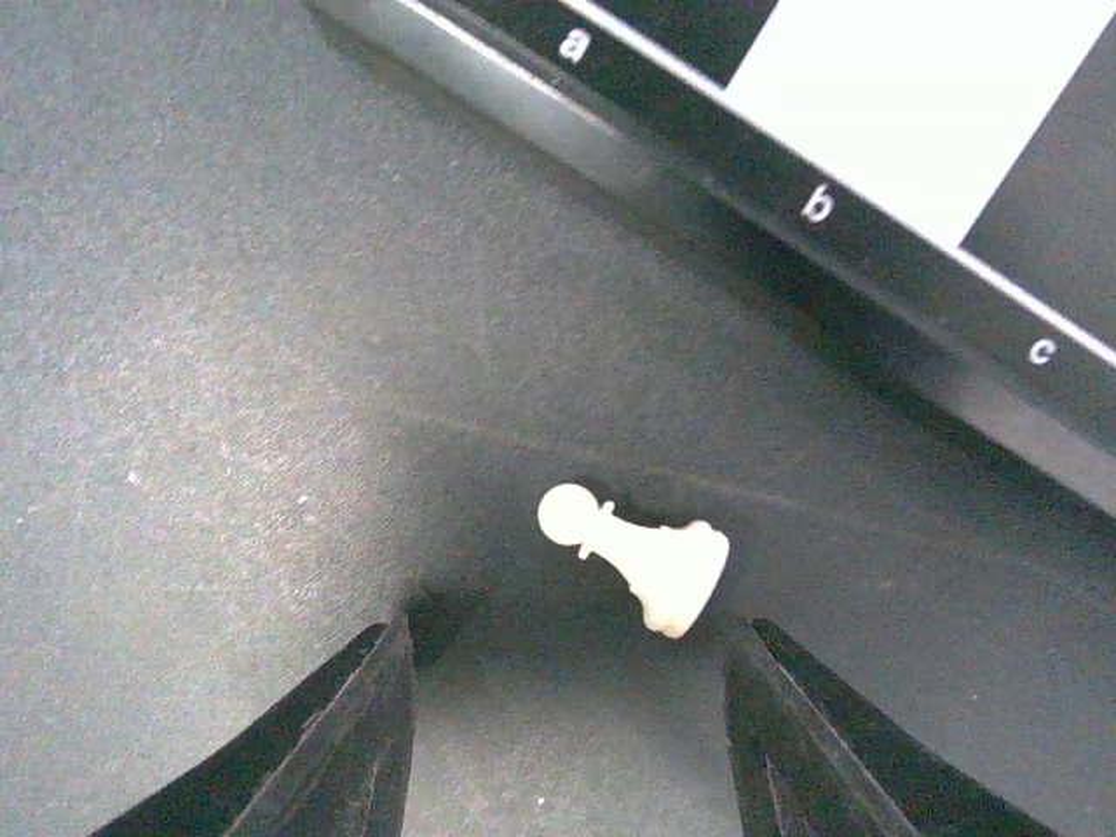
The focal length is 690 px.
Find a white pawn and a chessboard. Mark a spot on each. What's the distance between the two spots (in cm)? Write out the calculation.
White pawn: at (637, 562), depth ≈ 9.5 cm
Chessboard: at (837, 262), depth ≈ 7.4 cm
Offset in the image plane ≈ 4.2 cm
Depth offset = 9.5 − 7.4 = 2.1 cm
Total distance = √(offset in the image plane² + depth offset²) = √(4.2² + 2.1²) = 4.7 cm
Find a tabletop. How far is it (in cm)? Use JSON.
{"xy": [211, 349], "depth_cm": 9.0}
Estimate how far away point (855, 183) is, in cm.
7.2
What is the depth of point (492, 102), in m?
0.081
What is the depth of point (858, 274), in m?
0.074
